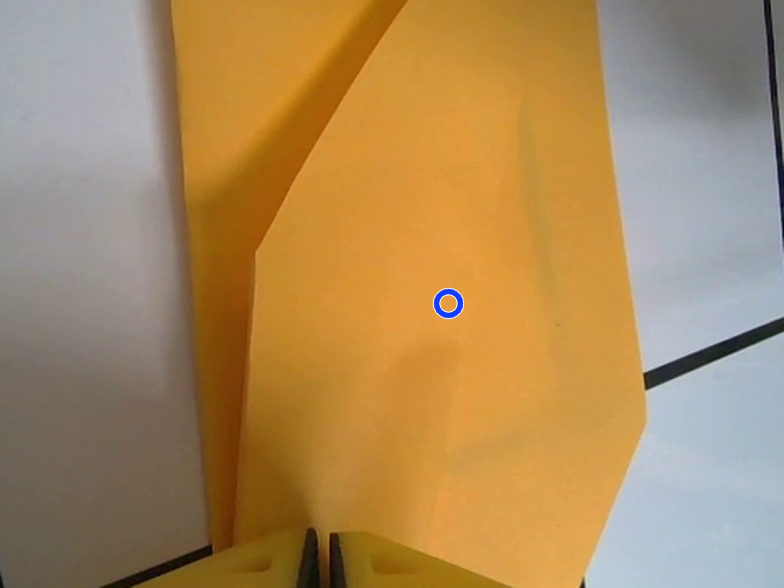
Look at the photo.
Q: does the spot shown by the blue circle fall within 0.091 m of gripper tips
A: yes
